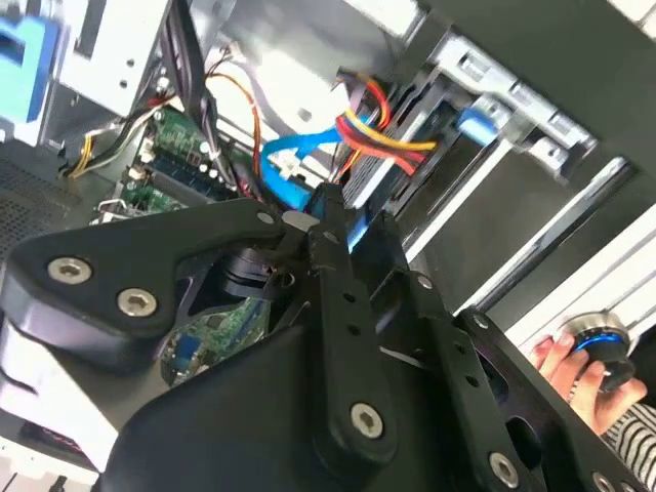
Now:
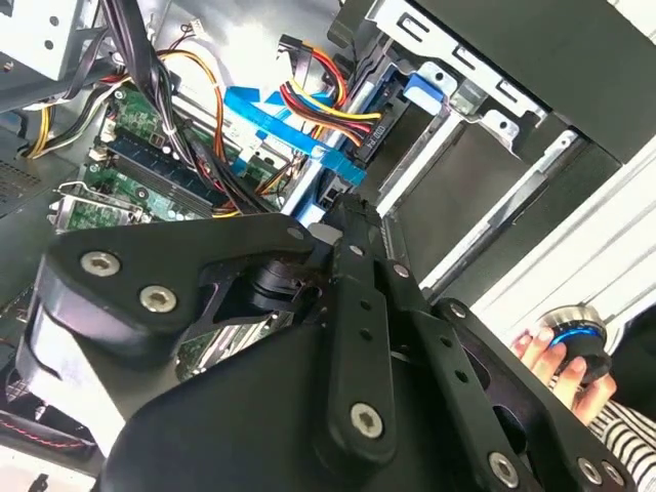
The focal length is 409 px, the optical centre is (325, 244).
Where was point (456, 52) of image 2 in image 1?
[514, 89]
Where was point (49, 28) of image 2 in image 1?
[125, 69]
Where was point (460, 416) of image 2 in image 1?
on the gripper
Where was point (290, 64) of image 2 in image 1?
[346, 95]
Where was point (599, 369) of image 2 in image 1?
[623, 375]
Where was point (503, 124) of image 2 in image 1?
[552, 152]
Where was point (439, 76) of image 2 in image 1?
[492, 109]
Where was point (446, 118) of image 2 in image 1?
[495, 148]
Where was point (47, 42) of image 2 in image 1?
[122, 82]
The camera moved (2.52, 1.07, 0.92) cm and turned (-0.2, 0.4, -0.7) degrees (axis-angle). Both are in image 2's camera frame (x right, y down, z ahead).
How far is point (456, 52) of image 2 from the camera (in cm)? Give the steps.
Same point in image 1: (514, 89)
Lens distortion: small
Corrected for the turn = (514, 89) rotated by (0.2, -0.4, 0.7) degrees = (513, 90)
Parallax in x = 513 − 456 = 57 px
Pixels from centre = 513 − 325 = 188 px
Depth = (focal length × move right − pixels from centre × move ahead) ÷ parallax = (409 × 2.52 − 188 × 0.92) ÷ 57 = (1030.68 − 172.96) ÷ 57 = 857.72 ÷ 57 = 15.0 cm
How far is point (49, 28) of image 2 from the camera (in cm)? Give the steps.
Same point in image 1: (125, 69)
Lens distortion: small
Corrected for the turn = (125, 69) rotated by (0.2, -0.4, 0.7) degrees = (123, 64)
Parallax in x = 123 − 49 = 74 px
Pixels from centre = 123 − 325 = -202 px
Depth = (focal length × move right − pixels from centre × move ahead) ÷ parallax = (409 × 2.52 − (-202) × 0.92) ÷ 74 = (1030.68 − (-185.84)) ÷ 74 = 1216.52 ÷ 74 = 16.4 cm
